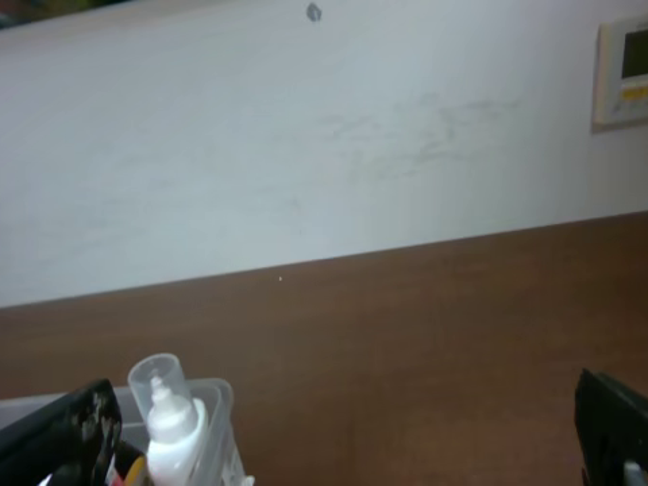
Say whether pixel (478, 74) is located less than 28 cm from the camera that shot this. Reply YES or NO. NO
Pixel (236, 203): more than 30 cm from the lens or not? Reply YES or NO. YES
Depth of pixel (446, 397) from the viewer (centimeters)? 38.5 cm
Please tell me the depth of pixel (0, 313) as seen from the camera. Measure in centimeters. 70.6 cm
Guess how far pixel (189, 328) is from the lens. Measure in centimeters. 56.7 cm
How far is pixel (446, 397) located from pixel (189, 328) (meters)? 0.335 m
